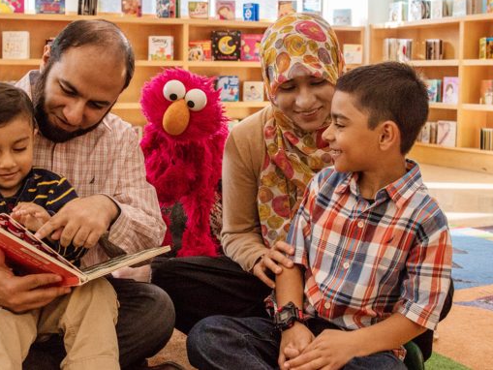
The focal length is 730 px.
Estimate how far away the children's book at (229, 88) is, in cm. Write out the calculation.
Edge pixels: (228, 75), (228, 101)
Actual size ≈ 24.2 cm
Apparent size = 101 - 75 = 26 px
Distance = focal length · actual size / apparent size = 730 · 24.2 / 26 = 679.5 cm
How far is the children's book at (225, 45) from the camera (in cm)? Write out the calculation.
Edge pixels: (225, 30), (225, 61)
Actual size ≈ 27.6 cm
Apparent size = 61 - 30 = 31 px
Distance = focal length · actual size / apparent size = 730 · 27.6 / 31 = 649.9 cm
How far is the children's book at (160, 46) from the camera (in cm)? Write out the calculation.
Edge pixels: (147, 47), (173, 47)
Actual size ≈ 22.4 cm
Apparent size = 173 - 147 = 26 px
Distance = focal length · actual size / apparent size = 730 · 22.4 / 26 = 628.9 cm
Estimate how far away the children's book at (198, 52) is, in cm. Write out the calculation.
Edge pixels: (187, 50), (211, 50)
Actual size ≈ 20.8 cm
Apparent size = 211 - 187 = 24 px
Distance = focal length · actual size / apparent size = 730 · 20.8 / 24 = 632.7 cm
